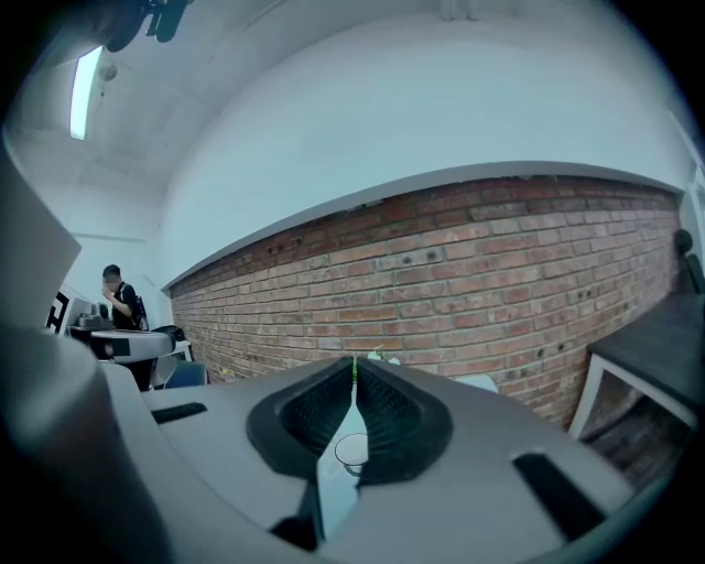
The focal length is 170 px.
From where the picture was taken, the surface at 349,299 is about 633 mm away.
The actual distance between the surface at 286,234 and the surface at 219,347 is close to 1068 mm.
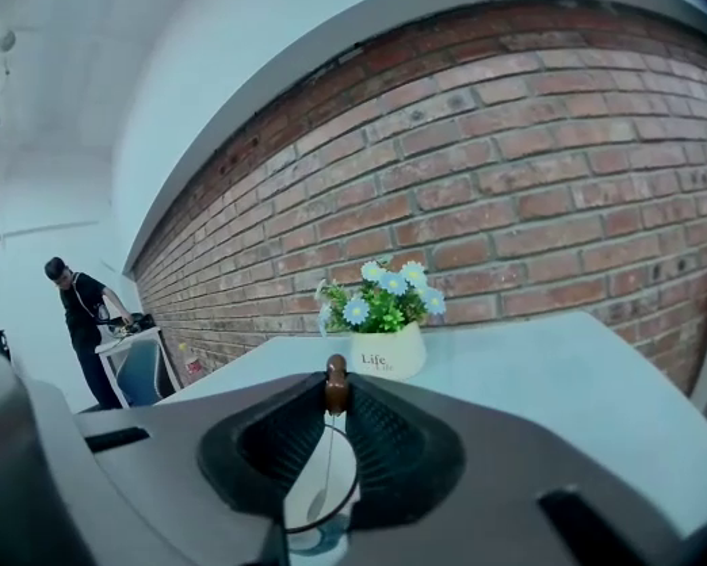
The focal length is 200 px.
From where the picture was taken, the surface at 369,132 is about 381 mm away.
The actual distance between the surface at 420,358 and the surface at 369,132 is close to 454 mm.
